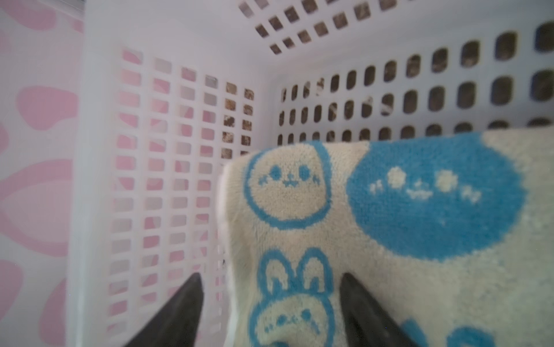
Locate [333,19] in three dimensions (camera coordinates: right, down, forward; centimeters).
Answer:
(3.3, -7.4, 10.0)

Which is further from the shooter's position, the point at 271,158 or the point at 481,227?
the point at 271,158

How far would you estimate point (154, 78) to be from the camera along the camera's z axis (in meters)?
0.11

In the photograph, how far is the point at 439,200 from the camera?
0.227 feet

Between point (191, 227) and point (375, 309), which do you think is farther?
point (191, 227)

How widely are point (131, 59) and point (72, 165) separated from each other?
0.399 ft

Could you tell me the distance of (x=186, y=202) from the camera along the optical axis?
0.416 ft

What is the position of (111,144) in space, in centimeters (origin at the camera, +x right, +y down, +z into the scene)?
(-8.3, -1.4, 10.1)

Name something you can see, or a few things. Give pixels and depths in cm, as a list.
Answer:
- cream towel (404, 255): 7.6 cm
- white basket (180, 120): 12.0 cm

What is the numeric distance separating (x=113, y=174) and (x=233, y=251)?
0.08 metres

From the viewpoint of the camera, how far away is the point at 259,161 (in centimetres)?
11.2

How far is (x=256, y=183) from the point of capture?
0.11 meters

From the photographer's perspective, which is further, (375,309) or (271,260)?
(271,260)

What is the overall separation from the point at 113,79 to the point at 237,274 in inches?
4.91

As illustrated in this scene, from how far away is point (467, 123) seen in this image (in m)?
0.08

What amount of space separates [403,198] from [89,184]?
0.476 ft

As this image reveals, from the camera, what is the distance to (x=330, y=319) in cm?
9.4

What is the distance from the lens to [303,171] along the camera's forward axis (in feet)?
0.33
